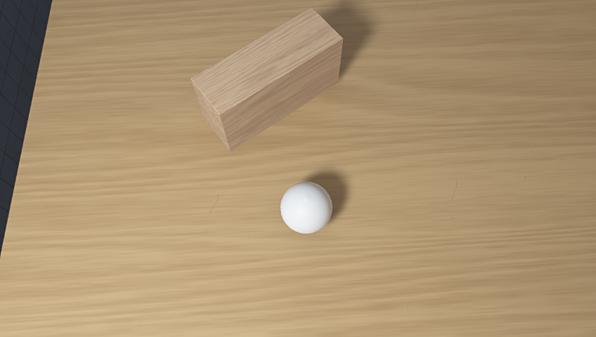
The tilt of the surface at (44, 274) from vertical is 90°.
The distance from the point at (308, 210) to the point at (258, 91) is 16.5 centimetres.
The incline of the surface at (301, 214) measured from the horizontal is 37°.
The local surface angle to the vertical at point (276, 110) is 0°.
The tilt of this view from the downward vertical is 25°.
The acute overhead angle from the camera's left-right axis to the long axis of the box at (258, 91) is 37°.
